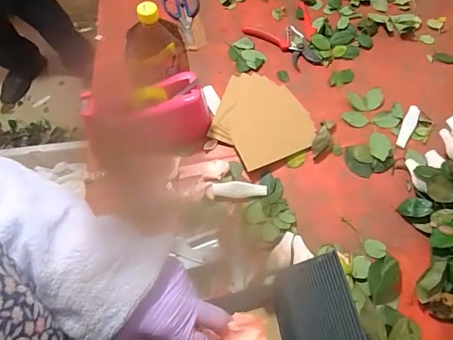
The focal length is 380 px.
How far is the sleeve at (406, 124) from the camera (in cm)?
70.3
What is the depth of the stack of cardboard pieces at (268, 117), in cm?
69.4
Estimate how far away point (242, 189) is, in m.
0.629
